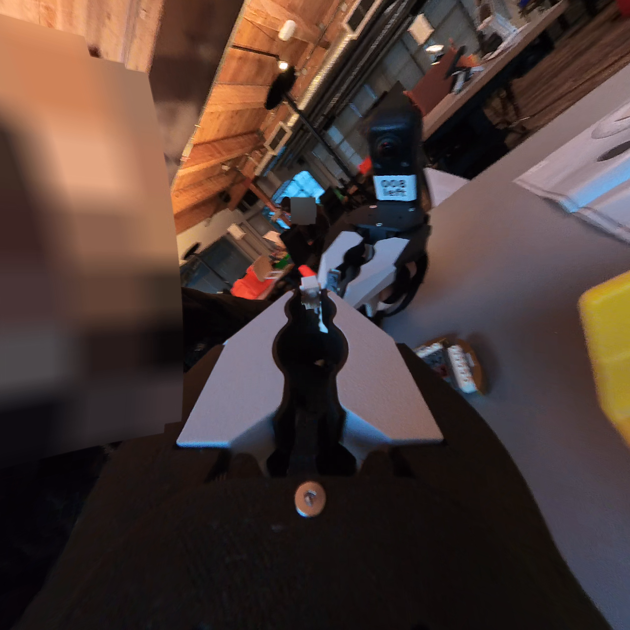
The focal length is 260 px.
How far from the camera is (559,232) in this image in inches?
10.56

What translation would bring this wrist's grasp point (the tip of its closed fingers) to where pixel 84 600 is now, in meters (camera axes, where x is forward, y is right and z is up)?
(-0.114, -0.032, -0.055)

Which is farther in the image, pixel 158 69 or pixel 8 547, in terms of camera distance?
pixel 158 69

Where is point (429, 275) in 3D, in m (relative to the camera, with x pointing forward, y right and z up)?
(0.407, 0.176, 0.061)

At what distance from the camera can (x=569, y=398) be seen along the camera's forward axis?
0.163 m

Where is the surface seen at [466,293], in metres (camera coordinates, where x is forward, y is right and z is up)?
(0.308, 0.176, 0.025)

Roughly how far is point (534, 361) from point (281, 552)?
0.225m

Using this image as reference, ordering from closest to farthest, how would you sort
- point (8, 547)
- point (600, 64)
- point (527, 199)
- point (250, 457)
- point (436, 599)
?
point (436, 599) < point (250, 457) < point (8, 547) < point (527, 199) < point (600, 64)

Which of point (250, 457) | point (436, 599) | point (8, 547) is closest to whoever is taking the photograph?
point (436, 599)

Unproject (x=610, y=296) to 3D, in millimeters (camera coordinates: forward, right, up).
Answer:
(86, 96, 6)

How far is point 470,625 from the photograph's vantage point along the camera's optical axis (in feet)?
0.121

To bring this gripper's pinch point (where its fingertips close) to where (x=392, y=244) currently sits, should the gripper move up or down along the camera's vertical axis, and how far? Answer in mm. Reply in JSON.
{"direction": "up", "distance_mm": 49}

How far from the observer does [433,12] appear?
483.9cm

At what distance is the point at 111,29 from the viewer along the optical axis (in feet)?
7.927

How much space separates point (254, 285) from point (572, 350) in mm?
3036

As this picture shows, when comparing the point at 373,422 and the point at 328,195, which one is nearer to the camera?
the point at 373,422

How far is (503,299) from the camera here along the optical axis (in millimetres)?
261

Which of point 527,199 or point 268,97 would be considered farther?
point 268,97

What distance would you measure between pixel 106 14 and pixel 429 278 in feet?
12.680

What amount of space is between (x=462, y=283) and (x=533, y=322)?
0.394 feet

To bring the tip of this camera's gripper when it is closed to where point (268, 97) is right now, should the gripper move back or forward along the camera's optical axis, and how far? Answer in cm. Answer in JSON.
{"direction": "forward", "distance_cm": 224.0}

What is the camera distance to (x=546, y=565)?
0.148 feet

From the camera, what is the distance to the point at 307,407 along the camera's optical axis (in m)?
0.347

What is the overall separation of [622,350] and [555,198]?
0.980 feet

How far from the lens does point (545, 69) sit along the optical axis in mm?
3441

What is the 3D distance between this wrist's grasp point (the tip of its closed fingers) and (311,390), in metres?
0.251

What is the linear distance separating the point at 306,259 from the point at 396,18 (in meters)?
5.425
